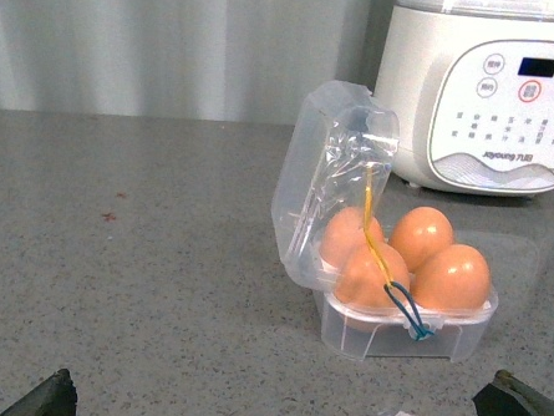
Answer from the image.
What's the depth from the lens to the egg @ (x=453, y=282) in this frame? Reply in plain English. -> About 0.261m from the camera.
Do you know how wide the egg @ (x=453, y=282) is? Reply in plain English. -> I'd estimate 0.038m.
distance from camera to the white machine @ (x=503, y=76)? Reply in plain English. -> 0.418m or so.
